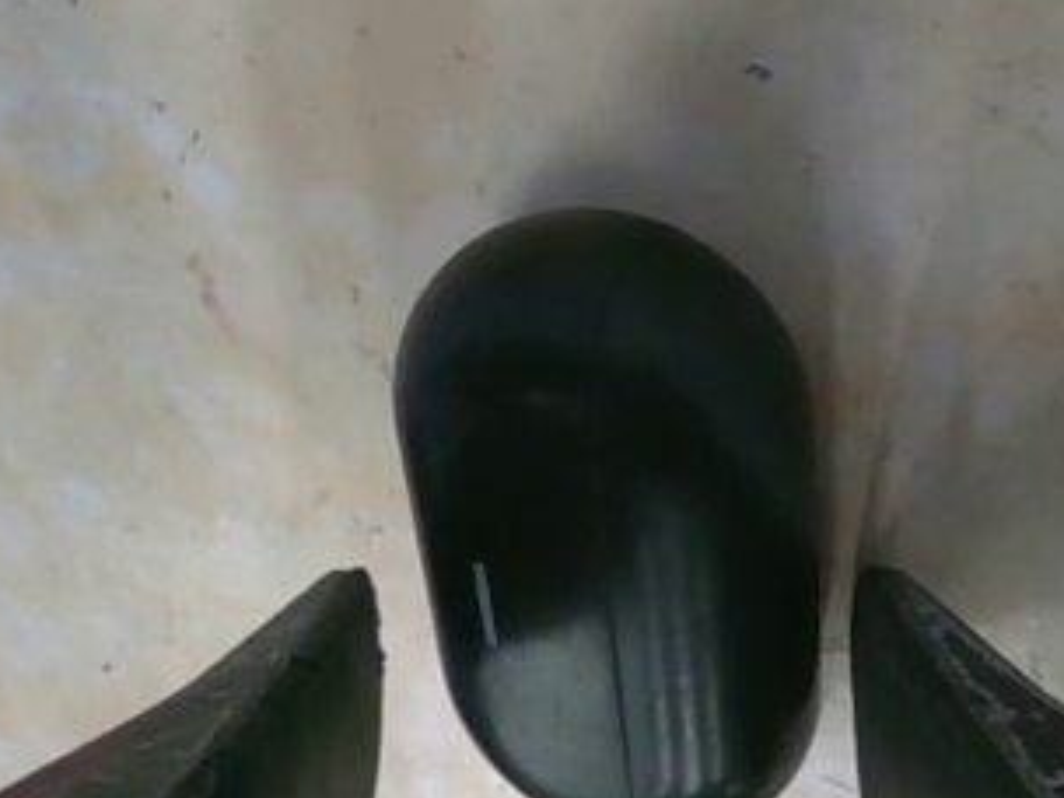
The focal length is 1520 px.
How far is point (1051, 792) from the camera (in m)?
0.10
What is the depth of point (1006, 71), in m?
0.12
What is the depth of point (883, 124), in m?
0.12
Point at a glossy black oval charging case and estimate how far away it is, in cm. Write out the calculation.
Position in the image: (603, 414)
Endpoints: (426, 560), (822, 490)
Span in pixels = sqrt((822 - 426)**2 + (560 - 490)**2) = 402 px
True span ~ 3.6 cm
Depth = focal length * true span / span in pixels = 1520 * 3.6 / 402 = 13.6 cm
